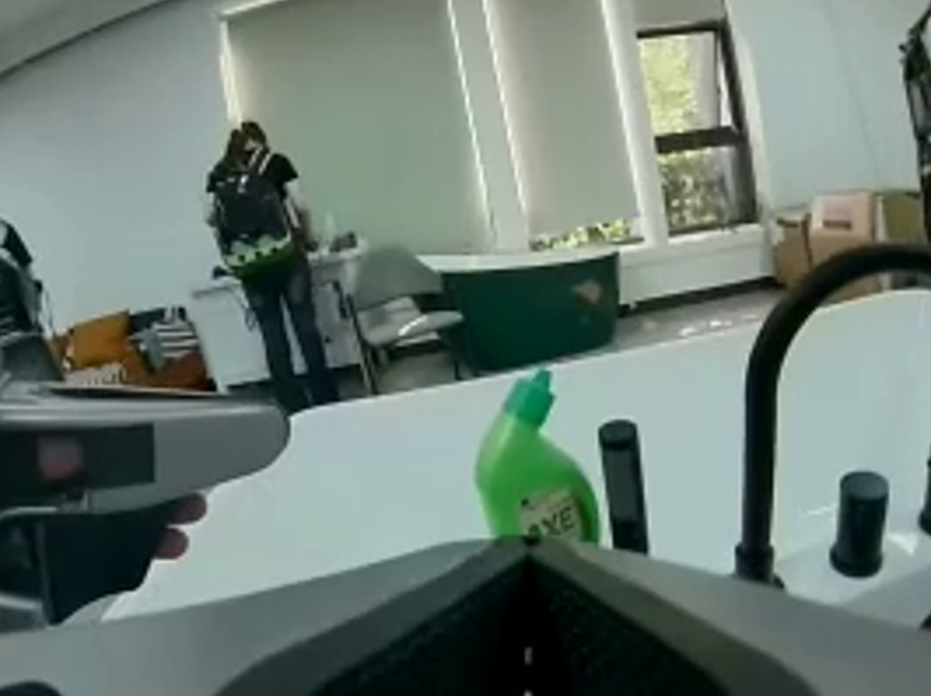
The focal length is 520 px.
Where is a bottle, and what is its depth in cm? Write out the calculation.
Location: (526, 466)
Edge pixels: (481, 493), (572, 456)
Size in the image = √((572 − 481)² + (493 − 456)²) = 98 px
Actual size ≈ 6.5 cm
Depth = focal length × actual size / size in the image = 520 × 6.5 / 98 = 34.5 cm
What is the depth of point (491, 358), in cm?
270.8
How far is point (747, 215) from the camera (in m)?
3.518
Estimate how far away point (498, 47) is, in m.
3.167
